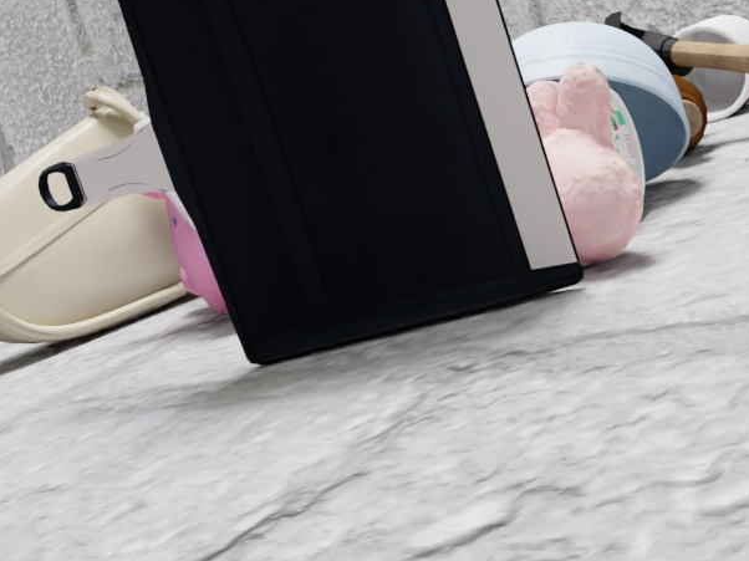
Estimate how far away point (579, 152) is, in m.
0.573
